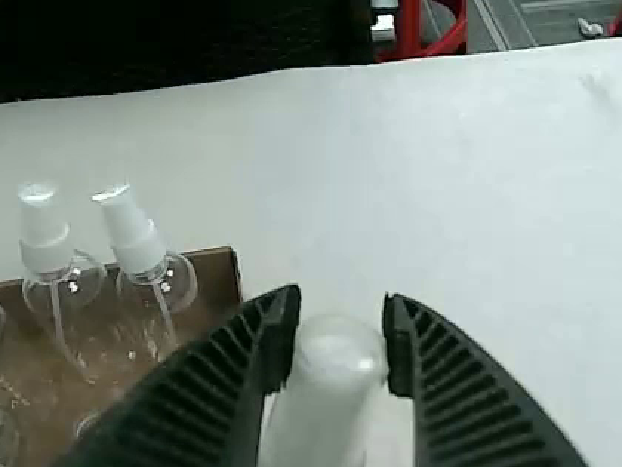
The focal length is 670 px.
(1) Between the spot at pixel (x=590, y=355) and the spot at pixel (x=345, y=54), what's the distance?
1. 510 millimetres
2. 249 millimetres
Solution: 1
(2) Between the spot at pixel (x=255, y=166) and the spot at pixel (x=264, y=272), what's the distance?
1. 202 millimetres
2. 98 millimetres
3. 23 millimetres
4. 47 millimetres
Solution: 2
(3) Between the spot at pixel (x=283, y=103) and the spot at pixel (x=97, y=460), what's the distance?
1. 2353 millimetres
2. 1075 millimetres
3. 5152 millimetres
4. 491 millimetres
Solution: 4
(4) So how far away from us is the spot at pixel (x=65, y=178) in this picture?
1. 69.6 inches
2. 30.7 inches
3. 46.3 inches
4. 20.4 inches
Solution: 4
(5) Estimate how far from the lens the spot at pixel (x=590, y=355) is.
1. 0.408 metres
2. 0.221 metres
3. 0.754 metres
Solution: 1
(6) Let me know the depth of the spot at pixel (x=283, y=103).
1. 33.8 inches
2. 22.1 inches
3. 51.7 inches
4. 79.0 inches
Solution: 2
